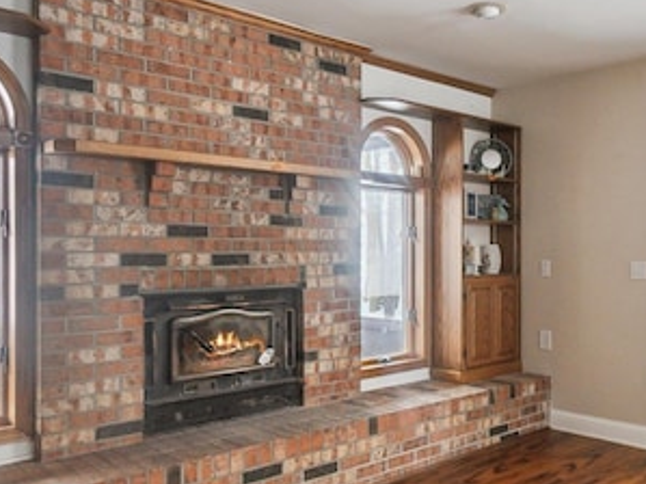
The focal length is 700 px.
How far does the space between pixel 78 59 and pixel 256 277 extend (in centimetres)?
130

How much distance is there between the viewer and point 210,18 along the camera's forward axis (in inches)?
149

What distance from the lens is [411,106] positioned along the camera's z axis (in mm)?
4533

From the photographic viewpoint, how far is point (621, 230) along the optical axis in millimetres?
4453

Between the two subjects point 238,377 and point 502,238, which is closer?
point 238,377

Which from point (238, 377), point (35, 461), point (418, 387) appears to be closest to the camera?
point (35, 461)

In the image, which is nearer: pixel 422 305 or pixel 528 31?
pixel 528 31

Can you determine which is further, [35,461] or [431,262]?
[431,262]

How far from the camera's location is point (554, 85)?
16.2 feet

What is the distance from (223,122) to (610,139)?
2528 mm

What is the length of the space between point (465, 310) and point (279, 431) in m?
1.75

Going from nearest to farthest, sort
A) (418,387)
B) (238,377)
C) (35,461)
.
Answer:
1. (35,461)
2. (238,377)
3. (418,387)

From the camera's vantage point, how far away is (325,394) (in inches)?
162

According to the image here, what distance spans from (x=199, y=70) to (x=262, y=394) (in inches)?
67.2

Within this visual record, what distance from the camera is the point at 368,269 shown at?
4.67 meters

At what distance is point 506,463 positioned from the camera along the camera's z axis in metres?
4.02

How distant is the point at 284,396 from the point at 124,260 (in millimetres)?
1178

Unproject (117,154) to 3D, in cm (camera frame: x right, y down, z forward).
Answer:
(-87, -36, 332)

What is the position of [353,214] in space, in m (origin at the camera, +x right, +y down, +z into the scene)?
(0.20, -0.15, 4.33)

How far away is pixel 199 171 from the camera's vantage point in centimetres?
371

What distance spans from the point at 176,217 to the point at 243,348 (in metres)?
0.78

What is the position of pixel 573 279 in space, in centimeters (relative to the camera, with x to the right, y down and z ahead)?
(177, 26, 473)

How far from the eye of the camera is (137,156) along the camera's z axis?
11.0ft
